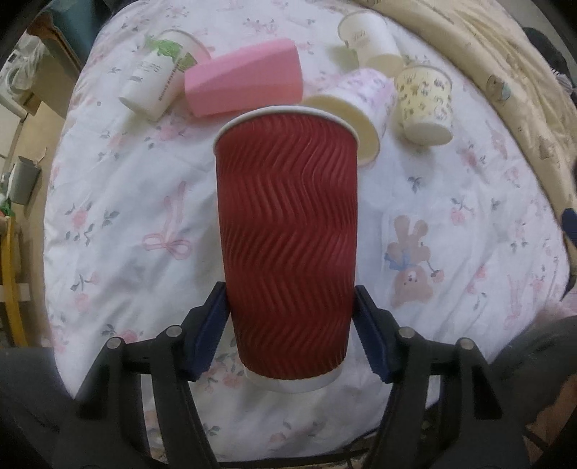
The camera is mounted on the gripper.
viewer distance to pixel <357, 300> = 104 mm
pixel <230, 162> observed depth = 91 mm
pixel <430, 294> depth (from camera) = 160 mm
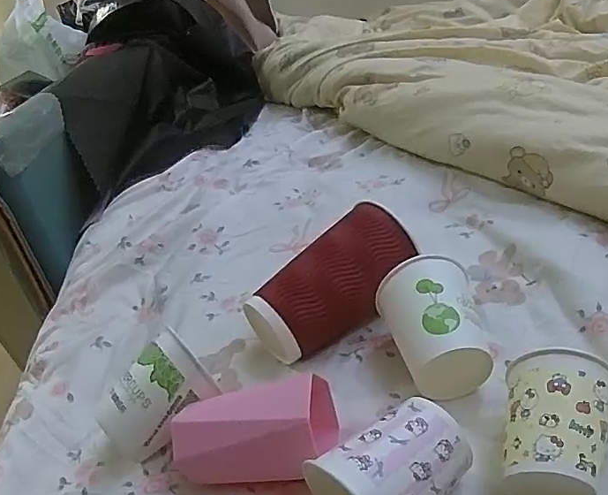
viewer distance to pixel <240, 408> = 310 mm
pixel <546, 459> observed depth = 230 mm
pixel <153, 238> depth (from camera) = 634 mm
